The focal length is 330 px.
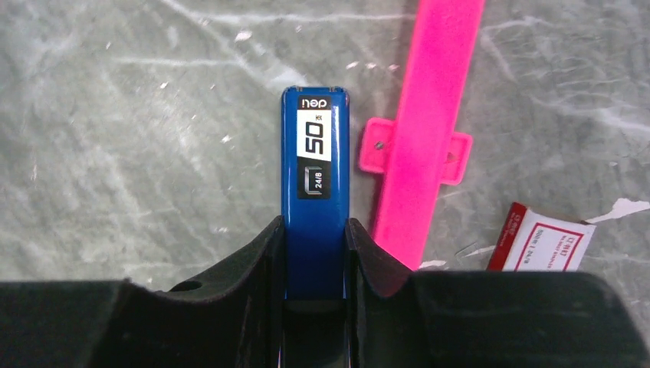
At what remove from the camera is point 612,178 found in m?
0.17

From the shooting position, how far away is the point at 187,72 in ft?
0.51

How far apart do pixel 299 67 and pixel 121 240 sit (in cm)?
12.8

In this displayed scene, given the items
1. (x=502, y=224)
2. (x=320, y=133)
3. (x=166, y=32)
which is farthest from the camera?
(x=502, y=224)

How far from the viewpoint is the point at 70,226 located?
171 mm

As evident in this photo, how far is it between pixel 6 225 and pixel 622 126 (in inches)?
12.57

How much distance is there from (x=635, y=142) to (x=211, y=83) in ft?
0.70

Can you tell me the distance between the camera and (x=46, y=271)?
0.18 metres

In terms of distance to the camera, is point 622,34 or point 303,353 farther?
point 622,34

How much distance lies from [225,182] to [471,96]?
0.423 feet

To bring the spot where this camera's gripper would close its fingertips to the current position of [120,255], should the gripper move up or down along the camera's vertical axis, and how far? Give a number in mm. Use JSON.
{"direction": "down", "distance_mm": 20}

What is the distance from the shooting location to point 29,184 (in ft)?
0.54

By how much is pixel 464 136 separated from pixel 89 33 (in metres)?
0.18

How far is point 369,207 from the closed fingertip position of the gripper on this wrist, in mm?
35

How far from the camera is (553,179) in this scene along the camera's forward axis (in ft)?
0.56

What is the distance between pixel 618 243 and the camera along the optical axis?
0.18 metres

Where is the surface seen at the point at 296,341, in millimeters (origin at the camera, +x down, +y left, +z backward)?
(62, 14, -129)

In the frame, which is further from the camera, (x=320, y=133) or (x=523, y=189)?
(x=523, y=189)

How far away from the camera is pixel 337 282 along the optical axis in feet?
0.44

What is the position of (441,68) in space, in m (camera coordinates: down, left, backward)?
(-0.047, -0.046, -0.138)

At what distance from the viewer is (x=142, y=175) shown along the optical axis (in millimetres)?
166

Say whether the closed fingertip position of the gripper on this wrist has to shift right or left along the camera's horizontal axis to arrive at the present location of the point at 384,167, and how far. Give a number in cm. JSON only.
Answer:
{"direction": "right", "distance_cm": 3.1}

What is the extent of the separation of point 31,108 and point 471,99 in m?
0.21

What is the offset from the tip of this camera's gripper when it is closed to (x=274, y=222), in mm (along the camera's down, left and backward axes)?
(-2, 17, 14)

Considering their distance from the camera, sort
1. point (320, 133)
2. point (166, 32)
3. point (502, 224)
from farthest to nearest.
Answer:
point (502, 224) → point (166, 32) → point (320, 133)

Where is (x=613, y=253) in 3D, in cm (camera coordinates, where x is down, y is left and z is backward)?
(3.9, -15.6, -18.1)
